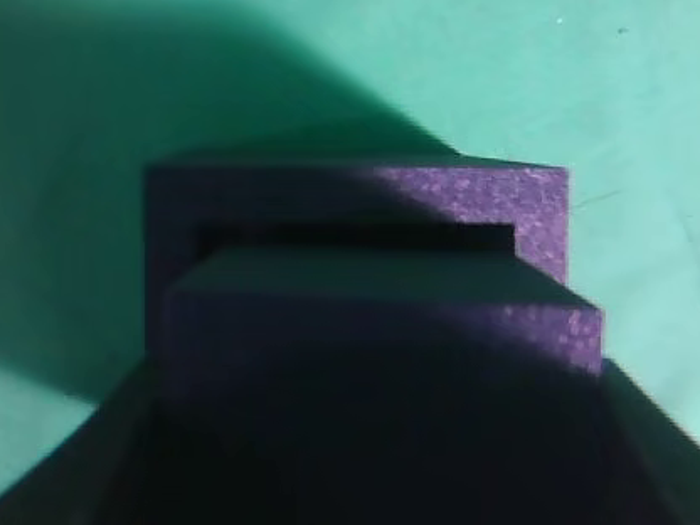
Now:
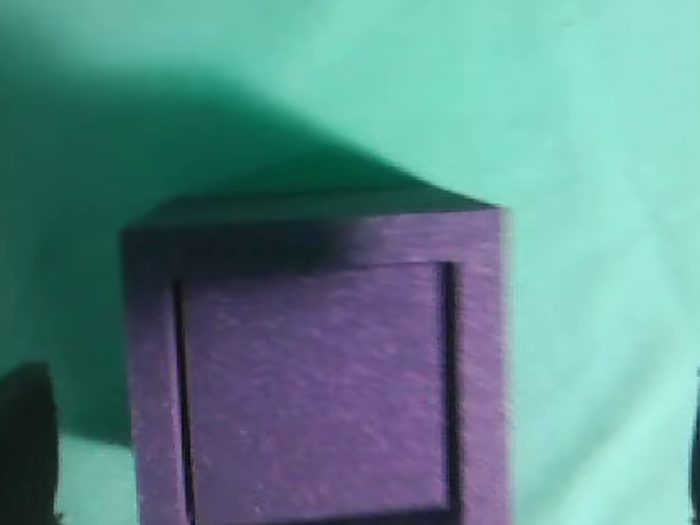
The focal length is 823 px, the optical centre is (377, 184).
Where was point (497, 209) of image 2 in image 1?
[559, 170]
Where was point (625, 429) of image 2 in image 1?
hidden
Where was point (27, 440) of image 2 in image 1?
on the gripper
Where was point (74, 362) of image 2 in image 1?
[62, 316]
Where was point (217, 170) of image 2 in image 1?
[235, 121]
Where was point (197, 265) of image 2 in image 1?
[231, 204]
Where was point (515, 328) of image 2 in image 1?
hidden
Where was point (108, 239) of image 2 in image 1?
[110, 185]
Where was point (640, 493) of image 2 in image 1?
out of view
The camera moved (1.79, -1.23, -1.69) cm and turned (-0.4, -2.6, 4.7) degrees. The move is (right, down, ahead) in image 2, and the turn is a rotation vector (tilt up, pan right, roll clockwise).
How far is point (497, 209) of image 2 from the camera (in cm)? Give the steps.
Same point in image 1: (559, 170)
Lens distortion: small
Corrected for the turn = (559, 170) rotated by (0.4, 2.6, -4.7) degrees = (597, 147)
Shift in x = 597 - 497 = 100 px
Pixels from centre = 597 - 377 = 220 px
Depth = (focal length · move right - pixels from centre · move ahead) / shift = (823 · 1.79 - 220 · (-1.69)) / 100 = (1473.17 - (-371.8)) / 100 = 1844.97 / 100 = 18.4 cm
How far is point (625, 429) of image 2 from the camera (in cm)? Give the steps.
Same point in image 1: hidden, so can't triangulate
Depth by eye ≈ 27.9 cm
